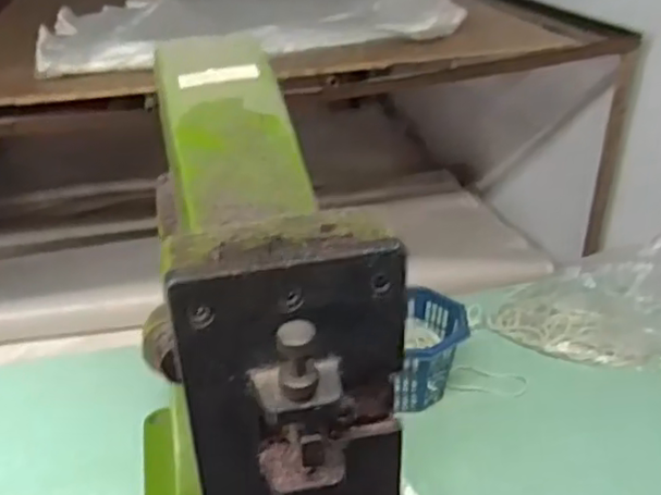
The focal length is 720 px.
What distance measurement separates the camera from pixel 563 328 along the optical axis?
0.775m

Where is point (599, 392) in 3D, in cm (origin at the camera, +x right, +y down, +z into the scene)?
(26.5, 14.5, 71.7)

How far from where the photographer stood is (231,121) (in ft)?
1.161

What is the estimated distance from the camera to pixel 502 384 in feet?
2.415

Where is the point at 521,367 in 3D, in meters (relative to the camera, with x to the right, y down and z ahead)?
(0.199, 0.127, 0.758)

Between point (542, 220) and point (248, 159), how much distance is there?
1.487m

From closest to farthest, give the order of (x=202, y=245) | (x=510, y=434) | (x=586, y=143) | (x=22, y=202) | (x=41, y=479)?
(x=202, y=245) < (x=41, y=479) < (x=510, y=434) < (x=586, y=143) < (x=22, y=202)

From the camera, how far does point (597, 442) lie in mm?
657

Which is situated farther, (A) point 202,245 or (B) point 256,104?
(B) point 256,104

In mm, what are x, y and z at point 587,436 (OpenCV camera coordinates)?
(237, 176, 665)

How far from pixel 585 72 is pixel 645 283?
2.833 feet

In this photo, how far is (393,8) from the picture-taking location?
59.41 inches

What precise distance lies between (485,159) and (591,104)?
1.844ft

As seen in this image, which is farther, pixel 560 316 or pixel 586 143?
pixel 586 143

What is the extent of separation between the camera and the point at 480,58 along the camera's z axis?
1.379 m

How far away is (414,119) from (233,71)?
2049 mm

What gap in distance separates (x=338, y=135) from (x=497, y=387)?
6.471ft

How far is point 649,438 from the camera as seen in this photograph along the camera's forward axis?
2.130 ft

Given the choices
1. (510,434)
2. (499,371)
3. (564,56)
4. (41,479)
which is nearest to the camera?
(41,479)

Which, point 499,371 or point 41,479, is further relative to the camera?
point 499,371

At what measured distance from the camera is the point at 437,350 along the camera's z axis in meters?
0.664

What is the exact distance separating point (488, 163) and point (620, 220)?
55.2 centimetres

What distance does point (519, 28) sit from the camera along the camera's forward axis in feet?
5.094
